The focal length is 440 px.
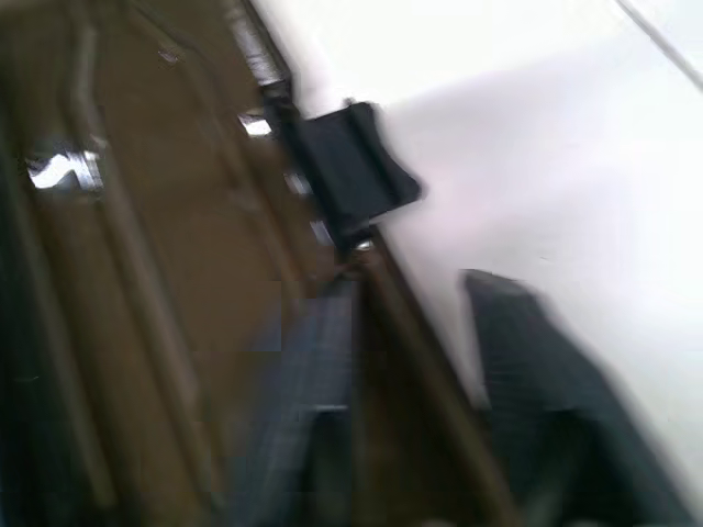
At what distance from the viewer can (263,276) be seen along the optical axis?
0.312 ft

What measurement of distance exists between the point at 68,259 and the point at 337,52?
0.330 feet

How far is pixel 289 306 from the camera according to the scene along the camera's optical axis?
0.302ft

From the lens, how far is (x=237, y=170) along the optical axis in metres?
0.12

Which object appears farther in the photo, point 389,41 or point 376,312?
point 389,41

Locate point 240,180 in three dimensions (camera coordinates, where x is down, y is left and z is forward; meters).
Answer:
(-0.023, 0.029, 0.120)

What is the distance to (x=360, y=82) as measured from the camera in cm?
13.6

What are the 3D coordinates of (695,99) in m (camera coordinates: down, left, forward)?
(-0.055, -0.117, 0.143)

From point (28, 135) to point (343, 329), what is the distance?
3.56 inches

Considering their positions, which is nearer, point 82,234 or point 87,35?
point 82,234

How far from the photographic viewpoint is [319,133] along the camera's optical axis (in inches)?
4.36

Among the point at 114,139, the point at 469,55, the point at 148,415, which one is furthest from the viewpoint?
the point at 469,55

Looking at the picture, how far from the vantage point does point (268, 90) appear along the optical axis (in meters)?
0.13

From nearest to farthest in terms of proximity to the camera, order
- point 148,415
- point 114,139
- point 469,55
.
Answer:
1. point 148,415
2. point 114,139
3. point 469,55

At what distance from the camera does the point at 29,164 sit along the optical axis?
0.10 m

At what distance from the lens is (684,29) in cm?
15.3

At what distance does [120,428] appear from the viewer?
83 mm

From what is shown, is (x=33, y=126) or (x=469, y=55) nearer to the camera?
(x=33, y=126)

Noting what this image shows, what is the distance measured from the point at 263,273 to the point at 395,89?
0.08 meters

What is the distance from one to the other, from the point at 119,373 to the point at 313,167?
62 mm

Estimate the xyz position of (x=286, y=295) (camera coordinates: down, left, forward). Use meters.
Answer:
(0.007, 0.013, 0.093)

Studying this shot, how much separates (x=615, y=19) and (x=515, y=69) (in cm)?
4.7
